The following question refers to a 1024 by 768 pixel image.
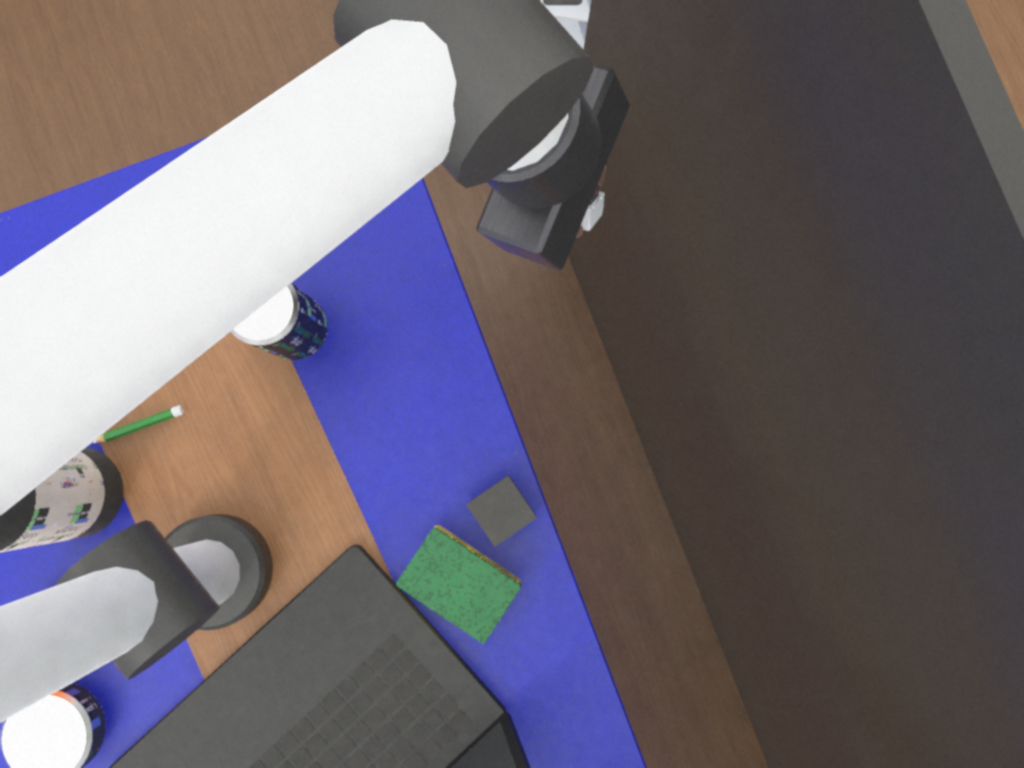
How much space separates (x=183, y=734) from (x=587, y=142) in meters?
0.68

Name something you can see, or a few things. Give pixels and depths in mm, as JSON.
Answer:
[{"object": "sponge", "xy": [459, 583], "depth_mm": 804}]

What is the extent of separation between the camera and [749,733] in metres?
1.71

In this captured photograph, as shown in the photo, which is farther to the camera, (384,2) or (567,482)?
(567,482)

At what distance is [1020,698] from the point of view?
21.76 inches

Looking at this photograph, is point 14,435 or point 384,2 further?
point 384,2

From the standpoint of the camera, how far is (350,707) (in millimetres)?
819

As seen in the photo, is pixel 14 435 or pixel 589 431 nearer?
pixel 14 435

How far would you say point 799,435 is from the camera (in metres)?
0.78

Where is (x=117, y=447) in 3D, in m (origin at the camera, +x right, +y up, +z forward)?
(-0.389, -0.063, 0.853)

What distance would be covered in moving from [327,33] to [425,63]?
1648mm

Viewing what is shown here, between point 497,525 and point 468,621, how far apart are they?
9.3 cm

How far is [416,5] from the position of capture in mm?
357

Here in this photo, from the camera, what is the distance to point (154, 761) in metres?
0.82

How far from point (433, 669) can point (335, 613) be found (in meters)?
0.11

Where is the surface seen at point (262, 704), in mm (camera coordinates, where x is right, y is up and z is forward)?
(-236, -303, 820)

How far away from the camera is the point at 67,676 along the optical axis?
533mm

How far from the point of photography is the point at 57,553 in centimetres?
84.6
